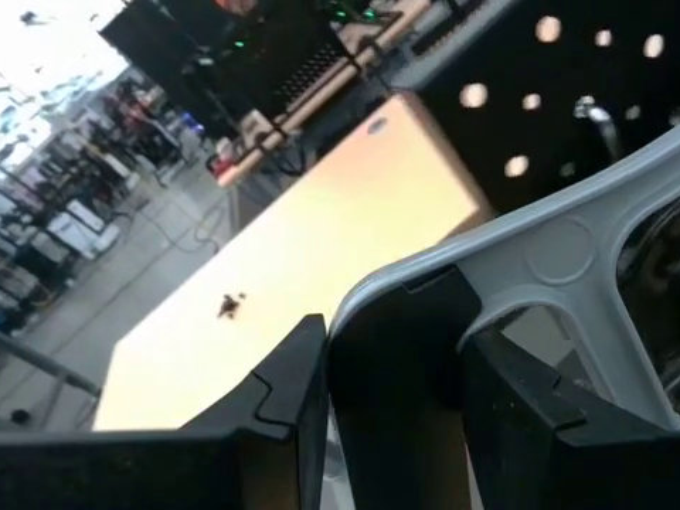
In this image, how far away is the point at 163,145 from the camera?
441.5 centimetres

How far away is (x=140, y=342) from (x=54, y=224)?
3.497 meters

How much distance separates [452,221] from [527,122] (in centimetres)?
71.2

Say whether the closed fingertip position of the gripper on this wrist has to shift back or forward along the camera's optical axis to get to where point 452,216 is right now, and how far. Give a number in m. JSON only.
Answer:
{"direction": "forward", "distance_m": 0.713}

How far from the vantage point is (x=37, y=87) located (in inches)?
148.08

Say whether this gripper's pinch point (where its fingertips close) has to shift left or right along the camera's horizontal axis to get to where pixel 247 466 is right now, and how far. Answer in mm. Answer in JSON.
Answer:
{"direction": "left", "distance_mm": 23}

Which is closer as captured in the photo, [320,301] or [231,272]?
[320,301]

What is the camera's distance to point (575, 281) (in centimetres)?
9.6

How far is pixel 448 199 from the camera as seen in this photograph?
85.9 centimetres

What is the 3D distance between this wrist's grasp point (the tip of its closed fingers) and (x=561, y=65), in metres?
0.078

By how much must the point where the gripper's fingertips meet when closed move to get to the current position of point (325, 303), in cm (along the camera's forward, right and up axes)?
(79.2, -4.3, -7.5)

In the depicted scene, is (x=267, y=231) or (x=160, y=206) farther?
(x=160, y=206)

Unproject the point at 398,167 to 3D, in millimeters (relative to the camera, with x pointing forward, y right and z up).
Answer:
(1061, 138, 202)

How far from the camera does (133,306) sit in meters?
3.400

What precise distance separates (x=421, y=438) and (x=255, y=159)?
1.970 metres

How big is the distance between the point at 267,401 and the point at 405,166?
101.8cm

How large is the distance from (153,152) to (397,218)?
405.6cm

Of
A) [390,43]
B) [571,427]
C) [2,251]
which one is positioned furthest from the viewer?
[2,251]

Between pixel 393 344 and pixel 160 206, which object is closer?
pixel 393 344

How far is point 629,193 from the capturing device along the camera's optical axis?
9.1 cm

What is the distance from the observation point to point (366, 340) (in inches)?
3.68

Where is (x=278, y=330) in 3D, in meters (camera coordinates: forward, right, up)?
(0.942, -0.124, -0.155)

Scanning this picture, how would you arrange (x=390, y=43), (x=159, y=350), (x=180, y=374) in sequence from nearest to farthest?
1. (x=180, y=374)
2. (x=159, y=350)
3. (x=390, y=43)

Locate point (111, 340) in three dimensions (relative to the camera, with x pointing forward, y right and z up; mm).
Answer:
(3247, -1588, -597)

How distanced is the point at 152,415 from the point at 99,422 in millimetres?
272

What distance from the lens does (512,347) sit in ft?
0.276

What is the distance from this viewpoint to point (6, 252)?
408.1 cm
